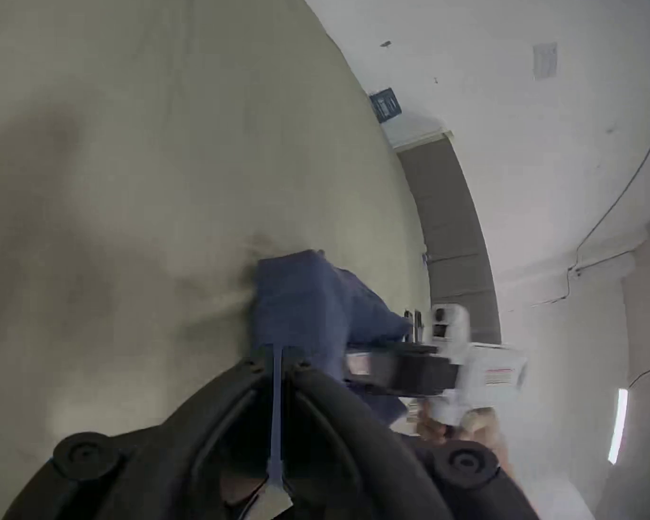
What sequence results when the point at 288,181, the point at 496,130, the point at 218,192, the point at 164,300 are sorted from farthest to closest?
the point at 496,130 > the point at 288,181 > the point at 218,192 > the point at 164,300

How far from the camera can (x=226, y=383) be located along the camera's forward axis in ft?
0.257

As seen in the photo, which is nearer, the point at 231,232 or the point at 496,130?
the point at 231,232

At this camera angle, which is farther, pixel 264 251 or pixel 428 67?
pixel 428 67

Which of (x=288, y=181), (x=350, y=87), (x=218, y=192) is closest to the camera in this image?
(x=218, y=192)

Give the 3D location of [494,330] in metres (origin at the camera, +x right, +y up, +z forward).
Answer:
(0.666, -0.280, 0.911)

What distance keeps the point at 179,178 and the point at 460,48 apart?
4.179 feet

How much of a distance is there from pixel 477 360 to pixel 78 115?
34.5 centimetres

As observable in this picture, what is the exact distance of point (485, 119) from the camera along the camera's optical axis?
1.201 meters

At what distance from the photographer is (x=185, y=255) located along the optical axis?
0.423ft

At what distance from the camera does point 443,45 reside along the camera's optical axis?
0.812 meters

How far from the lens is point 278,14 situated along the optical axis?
0.325 m

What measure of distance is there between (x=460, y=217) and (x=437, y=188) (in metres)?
0.184

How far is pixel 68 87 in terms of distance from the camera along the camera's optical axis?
67mm

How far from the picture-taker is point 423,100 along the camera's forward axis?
1.108 meters

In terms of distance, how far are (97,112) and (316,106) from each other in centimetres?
34.2

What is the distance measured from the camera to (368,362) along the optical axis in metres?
0.236

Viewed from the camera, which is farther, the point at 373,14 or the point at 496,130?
the point at 496,130

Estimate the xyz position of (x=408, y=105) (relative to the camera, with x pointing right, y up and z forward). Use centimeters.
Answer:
(43.7, 73.7, 114.4)

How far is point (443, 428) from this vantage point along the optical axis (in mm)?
250

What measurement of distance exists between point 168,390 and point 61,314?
2.47 inches

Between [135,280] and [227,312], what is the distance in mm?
62

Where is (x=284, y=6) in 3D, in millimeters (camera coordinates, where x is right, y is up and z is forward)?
(-57, 504, 371)
